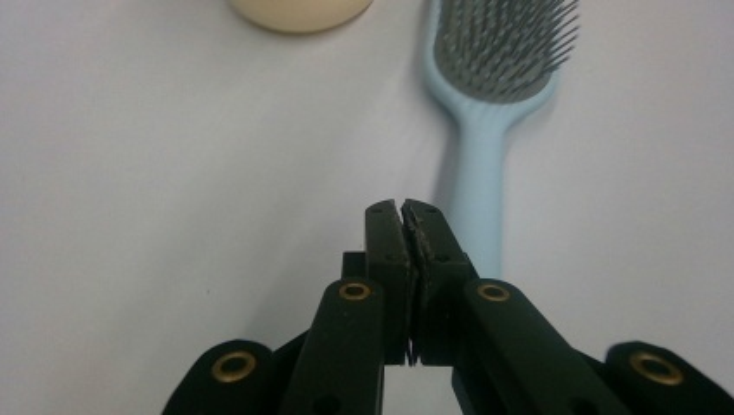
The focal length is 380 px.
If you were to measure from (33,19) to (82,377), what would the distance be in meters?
0.22

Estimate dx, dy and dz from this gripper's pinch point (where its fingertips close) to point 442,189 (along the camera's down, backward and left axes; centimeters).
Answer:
(-1.7, -7.7, -2.8)

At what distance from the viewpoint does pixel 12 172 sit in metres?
0.20

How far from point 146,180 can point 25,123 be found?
0.275 feet

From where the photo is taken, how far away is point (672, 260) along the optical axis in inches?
6.99

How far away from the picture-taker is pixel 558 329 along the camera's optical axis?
16.8 cm

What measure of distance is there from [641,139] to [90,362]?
0.29 meters

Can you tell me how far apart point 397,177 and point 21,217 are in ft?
0.63

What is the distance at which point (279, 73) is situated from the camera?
0.22m

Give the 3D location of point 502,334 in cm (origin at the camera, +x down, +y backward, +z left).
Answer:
(2.1, -6.1, -2.2)

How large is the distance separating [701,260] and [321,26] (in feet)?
0.75

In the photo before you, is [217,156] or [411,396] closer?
[411,396]

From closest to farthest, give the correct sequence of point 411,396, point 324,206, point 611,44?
point 411,396
point 324,206
point 611,44

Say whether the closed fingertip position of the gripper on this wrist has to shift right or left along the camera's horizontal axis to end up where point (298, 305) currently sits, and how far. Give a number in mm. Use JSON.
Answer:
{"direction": "left", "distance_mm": 41}

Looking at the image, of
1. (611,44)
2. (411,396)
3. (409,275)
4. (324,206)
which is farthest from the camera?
(611,44)

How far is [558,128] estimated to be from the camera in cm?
20.2

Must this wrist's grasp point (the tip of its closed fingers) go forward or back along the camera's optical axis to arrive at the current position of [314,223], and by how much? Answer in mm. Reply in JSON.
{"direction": "forward", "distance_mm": 72}

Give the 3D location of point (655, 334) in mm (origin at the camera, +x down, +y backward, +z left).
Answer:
(57, -167, -129)

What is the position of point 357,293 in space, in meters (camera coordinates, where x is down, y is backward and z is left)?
(0.017, -0.073, 0.002)

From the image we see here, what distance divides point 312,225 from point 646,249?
0.16m

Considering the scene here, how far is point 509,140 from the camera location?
19.9cm

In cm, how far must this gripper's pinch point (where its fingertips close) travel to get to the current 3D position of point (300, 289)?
8.0

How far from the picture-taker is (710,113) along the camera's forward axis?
0.20 m

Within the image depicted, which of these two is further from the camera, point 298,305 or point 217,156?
point 217,156

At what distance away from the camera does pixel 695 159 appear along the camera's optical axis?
0.639 feet

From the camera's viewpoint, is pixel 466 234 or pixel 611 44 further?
pixel 611 44

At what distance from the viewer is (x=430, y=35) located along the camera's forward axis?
202 mm
